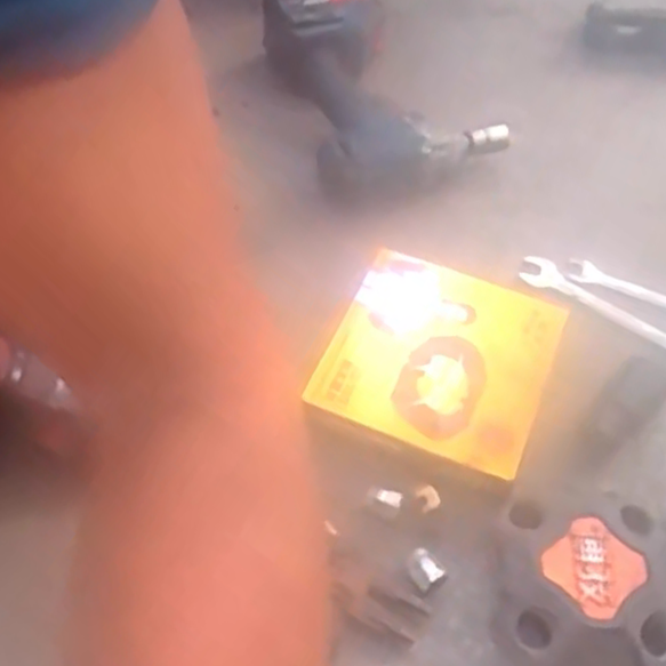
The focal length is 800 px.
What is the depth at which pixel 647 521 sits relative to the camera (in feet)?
1.63

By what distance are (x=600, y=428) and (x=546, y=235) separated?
0.18 metres

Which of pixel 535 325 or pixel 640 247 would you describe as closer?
pixel 535 325

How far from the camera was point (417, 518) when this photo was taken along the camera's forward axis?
1.662 ft

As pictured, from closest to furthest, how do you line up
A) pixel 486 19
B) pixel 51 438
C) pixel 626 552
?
pixel 626 552 < pixel 51 438 < pixel 486 19

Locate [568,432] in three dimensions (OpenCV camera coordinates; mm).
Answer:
(165, 69, 559)

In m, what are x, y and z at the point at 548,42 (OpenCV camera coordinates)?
(0.231, -0.310, 0.845)

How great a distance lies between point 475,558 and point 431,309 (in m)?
0.18

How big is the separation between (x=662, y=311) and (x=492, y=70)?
37.2 cm

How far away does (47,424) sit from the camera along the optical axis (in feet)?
1.76

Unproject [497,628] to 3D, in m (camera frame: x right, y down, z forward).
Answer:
(0.097, 0.174, 0.474)

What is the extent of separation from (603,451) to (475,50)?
0.52m

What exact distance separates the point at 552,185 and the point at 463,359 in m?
0.22

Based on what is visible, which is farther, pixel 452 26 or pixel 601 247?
pixel 452 26

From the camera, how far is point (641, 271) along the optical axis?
63.8 cm

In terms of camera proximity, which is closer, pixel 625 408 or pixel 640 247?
pixel 625 408

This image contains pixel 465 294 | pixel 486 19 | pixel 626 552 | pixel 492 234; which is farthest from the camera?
pixel 486 19

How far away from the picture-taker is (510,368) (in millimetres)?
556

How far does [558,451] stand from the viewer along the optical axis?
0.55 metres

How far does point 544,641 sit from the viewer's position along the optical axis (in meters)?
0.47

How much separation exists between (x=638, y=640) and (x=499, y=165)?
0.41m

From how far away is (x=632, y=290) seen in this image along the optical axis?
633 millimetres

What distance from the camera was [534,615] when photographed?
472 millimetres
